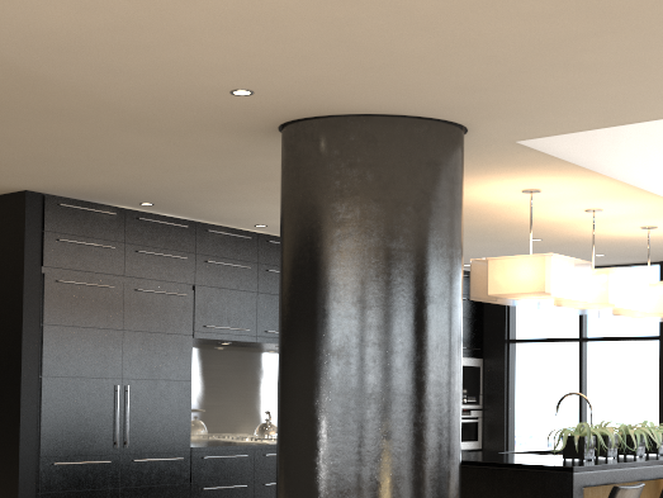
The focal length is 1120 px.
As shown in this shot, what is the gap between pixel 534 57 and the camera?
445cm

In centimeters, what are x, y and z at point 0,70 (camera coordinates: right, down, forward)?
(-135, -73, 456)

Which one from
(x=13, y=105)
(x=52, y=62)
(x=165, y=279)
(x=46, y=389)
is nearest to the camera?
(x=52, y=62)

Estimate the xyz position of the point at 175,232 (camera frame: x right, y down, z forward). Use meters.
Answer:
(-1.15, -0.12, 8.22)

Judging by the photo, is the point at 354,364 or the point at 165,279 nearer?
the point at 354,364

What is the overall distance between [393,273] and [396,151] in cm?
57

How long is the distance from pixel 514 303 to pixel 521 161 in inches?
55.8

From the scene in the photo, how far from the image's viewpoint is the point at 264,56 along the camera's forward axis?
4.40 meters

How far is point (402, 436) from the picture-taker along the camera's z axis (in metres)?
5.14

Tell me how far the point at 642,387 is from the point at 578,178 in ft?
15.0

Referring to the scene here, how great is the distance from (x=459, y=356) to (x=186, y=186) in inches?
96.3

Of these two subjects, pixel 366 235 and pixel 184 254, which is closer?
pixel 366 235

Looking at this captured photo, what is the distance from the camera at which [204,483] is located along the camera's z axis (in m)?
8.26

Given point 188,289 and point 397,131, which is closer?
point 397,131

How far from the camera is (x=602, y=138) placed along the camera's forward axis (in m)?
6.71

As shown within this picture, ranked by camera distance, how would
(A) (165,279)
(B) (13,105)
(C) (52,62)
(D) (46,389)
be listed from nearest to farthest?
(C) (52,62) → (B) (13,105) → (D) (46,389) → (A) (165,279)

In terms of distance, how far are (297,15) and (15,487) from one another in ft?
13.9

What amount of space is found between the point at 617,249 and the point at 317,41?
623 centimetres

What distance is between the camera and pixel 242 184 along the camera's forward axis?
6998 millimetres

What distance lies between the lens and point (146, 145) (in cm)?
591

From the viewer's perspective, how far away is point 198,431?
30.3 feet

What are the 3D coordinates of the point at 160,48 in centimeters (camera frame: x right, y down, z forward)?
(-65, -76, 430)

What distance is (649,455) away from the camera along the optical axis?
770 cm
